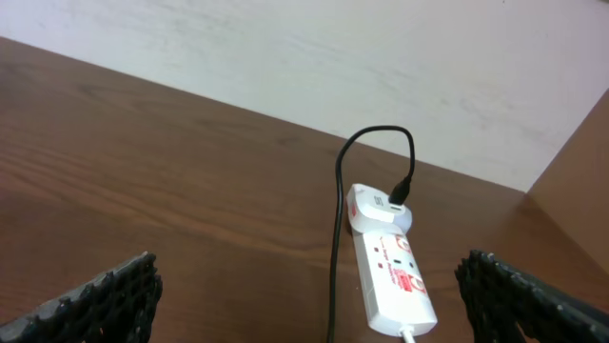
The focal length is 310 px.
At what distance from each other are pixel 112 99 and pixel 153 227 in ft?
0.986

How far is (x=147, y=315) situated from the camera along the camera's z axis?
0.092 meters

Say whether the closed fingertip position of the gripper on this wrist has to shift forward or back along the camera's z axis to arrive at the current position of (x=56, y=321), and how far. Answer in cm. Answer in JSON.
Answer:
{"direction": "back", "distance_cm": 3.3}

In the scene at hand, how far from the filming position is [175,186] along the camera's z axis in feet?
1.203

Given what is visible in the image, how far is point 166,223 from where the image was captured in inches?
12.42

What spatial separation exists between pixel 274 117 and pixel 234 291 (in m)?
0.406

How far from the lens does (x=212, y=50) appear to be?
21.92 inches

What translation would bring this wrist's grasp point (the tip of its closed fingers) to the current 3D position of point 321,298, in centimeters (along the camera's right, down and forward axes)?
(1.9, 8.7, 19.8)

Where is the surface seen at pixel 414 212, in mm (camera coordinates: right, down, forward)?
(172, 66, 471)

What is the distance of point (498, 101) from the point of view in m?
0.586

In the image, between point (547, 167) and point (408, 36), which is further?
point (547, 167)

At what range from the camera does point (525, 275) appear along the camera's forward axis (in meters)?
0.073

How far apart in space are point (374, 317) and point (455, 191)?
38.2 centimetres

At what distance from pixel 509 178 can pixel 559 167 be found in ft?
0.288

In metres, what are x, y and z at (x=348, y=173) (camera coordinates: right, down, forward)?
(0.078, 0.006, 0.513)

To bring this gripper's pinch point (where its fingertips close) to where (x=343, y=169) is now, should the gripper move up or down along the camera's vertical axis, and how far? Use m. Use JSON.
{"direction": "up", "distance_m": 0.036}

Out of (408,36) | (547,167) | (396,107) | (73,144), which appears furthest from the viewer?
(547,167)

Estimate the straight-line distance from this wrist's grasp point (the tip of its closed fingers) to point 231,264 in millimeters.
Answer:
220

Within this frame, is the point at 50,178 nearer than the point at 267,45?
Yes

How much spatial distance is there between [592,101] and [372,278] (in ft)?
1.977

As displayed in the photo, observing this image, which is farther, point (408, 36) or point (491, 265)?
point (408, 36)

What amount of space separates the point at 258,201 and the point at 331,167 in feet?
0.558

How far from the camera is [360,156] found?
1.912 ft

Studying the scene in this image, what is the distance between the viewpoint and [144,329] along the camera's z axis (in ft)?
0.294

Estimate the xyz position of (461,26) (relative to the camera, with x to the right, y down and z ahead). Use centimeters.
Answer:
(27.1, -24.5, 52.1)

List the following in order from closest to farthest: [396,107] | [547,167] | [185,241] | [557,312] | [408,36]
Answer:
1. [557,312]
2. [185,241]
3. [408,36]
4. [396,107]
5. [547,167]

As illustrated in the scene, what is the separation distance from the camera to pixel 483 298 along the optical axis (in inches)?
3.10
